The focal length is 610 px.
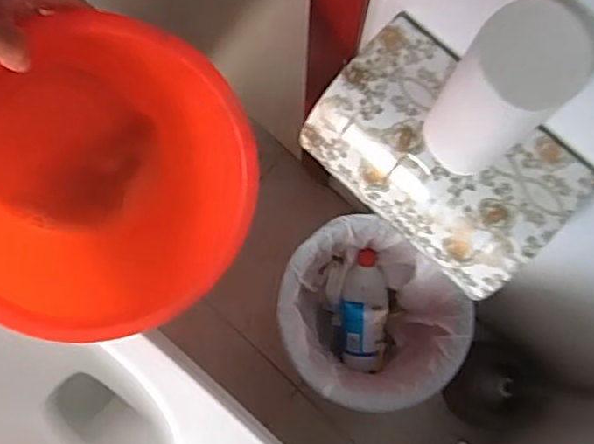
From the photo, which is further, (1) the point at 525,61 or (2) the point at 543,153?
(2) the point at 543,153

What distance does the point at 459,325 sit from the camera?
2.827ft

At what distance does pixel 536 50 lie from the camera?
33.4 centimetres

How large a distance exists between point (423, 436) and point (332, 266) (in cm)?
34.3

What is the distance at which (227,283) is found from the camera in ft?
3.559

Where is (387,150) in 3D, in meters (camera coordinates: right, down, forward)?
(0.071, -0.056, 0.475)

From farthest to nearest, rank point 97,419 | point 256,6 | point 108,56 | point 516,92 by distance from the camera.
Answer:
point 256,6
point 97,419
point 108,56
point 516,92

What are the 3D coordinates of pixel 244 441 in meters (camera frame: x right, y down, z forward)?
(-0.056, 0.236, 0.651)

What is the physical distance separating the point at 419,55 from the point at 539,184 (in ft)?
0.446

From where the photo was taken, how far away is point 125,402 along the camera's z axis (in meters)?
0.886

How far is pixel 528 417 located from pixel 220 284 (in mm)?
569

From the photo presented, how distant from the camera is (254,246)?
1.098 meters

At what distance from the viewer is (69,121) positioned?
2.137 feet

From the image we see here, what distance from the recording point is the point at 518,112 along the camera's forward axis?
350mm

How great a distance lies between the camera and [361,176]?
49.6 cm

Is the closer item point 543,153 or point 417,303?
point 543,153

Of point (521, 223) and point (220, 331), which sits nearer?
point (521, 223)

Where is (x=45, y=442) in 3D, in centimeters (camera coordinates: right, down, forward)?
(-35.0, 30.8, 84.1)

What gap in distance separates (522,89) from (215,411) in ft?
1.582

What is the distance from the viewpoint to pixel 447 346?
0.842 m

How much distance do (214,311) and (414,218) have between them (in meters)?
0.651

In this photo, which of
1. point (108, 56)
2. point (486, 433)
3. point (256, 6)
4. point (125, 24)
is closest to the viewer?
point (125, 24)

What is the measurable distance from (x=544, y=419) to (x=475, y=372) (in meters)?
0.143
